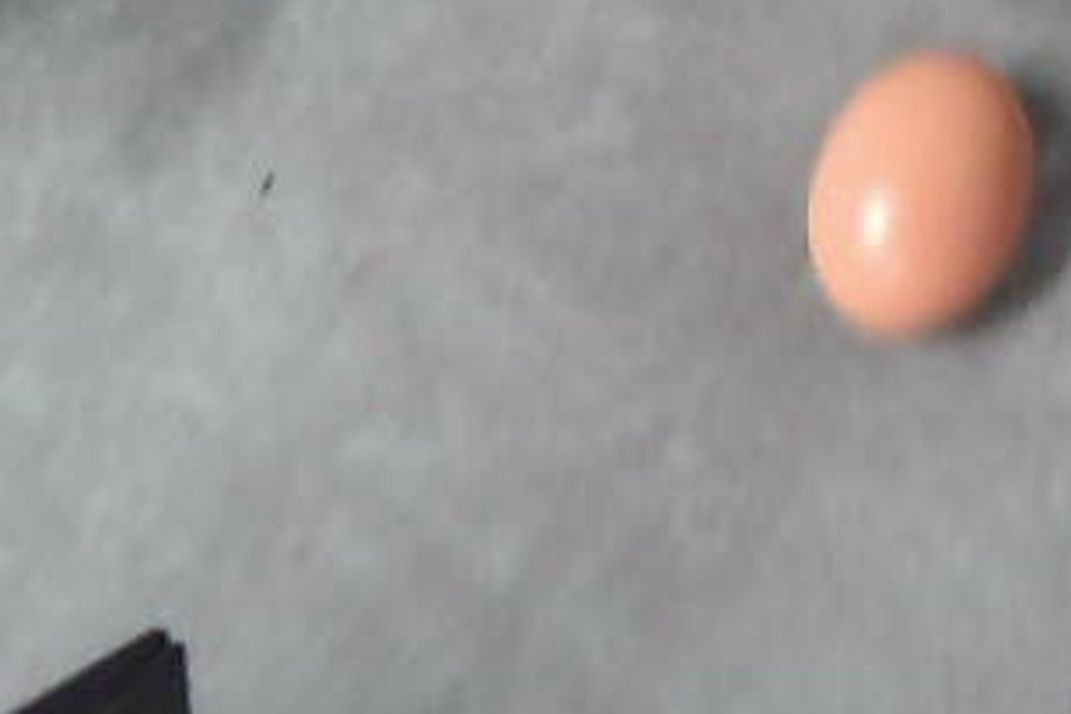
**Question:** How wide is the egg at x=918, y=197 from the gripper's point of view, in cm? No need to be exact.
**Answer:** The egg at x=918, y=197: about 4 centimetres.

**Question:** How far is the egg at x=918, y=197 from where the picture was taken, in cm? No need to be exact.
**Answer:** About 31 centimetres.

